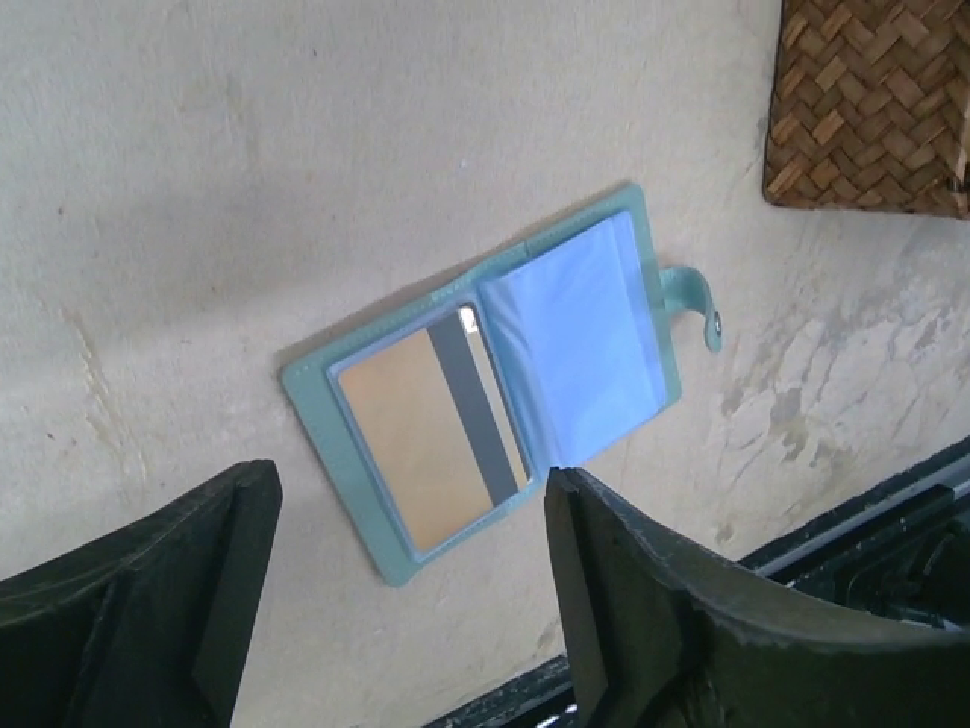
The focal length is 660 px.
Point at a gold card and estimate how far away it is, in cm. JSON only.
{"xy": [419, 390], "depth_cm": 23.7}
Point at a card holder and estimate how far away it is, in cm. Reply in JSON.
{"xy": [473, 393], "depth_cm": 24.8}
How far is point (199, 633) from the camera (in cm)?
10.1
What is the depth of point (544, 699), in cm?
32.7
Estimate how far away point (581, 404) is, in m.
0.272
